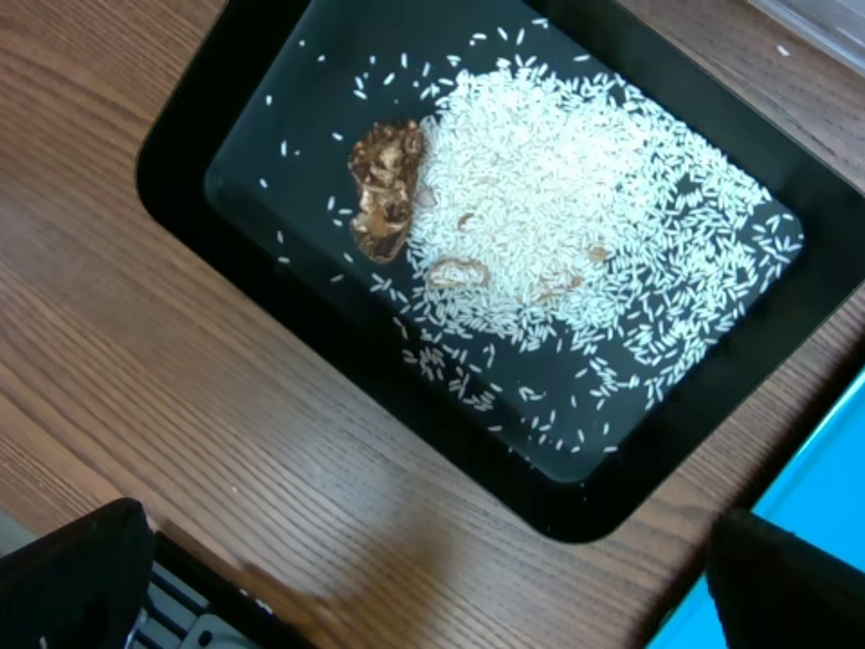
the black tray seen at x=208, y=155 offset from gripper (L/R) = 112 mm left
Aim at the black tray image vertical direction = Up
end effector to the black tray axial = 227 mm
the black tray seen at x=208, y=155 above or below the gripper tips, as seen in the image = Above
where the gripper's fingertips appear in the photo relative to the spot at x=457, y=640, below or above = Above
